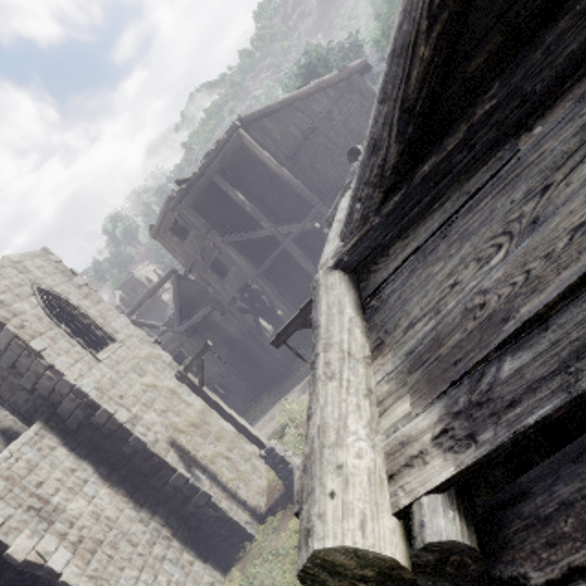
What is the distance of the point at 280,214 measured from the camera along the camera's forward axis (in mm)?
32531

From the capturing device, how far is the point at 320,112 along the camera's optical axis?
31193 mm

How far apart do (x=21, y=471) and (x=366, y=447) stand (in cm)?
1347

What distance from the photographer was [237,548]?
16242mm

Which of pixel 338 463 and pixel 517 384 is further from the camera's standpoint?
pixel 338 463

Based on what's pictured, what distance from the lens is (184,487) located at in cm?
1594

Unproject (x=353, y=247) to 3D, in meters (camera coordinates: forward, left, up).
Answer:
(3.89, -0.36, 0.26)

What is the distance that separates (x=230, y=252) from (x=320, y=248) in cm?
489

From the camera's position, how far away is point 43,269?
64.8ft

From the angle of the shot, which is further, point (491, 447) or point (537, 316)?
point (537, 316)

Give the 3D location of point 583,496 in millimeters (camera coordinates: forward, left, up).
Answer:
(1789, -870, -620)

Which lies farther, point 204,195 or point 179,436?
point 204,195

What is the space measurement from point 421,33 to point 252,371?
3141 cm

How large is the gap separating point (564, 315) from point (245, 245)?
3143cm

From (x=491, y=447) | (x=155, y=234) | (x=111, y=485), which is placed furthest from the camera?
(x=155, y=234)

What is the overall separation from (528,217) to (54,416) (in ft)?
52.0

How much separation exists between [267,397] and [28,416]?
16.0 meters

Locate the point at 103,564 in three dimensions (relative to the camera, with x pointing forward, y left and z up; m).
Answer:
(12.76, 4.52, -6.45)

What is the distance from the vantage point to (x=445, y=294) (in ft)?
9.16

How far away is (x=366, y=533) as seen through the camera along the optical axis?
1.93 meters

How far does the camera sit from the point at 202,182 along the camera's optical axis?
30438 millimetres

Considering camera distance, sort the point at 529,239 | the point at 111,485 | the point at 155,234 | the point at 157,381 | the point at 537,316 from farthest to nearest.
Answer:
the point at 155,234, the point at 157,381, the point at 111,485, the point at 529,239, the point at 537,316

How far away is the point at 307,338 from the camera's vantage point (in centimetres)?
3200
